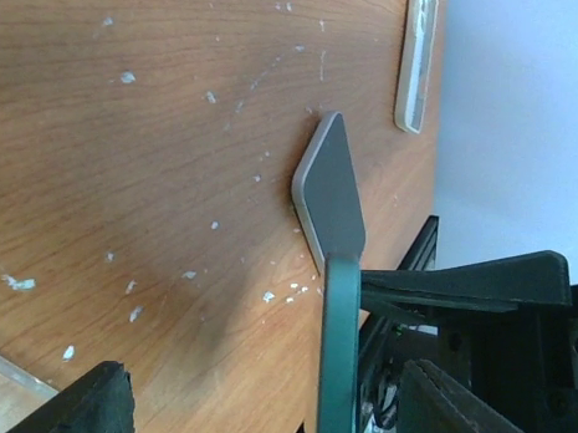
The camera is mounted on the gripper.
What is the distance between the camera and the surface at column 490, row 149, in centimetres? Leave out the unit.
71.5
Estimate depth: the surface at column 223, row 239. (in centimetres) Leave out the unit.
22.5
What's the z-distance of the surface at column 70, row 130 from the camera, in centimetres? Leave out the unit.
13.9
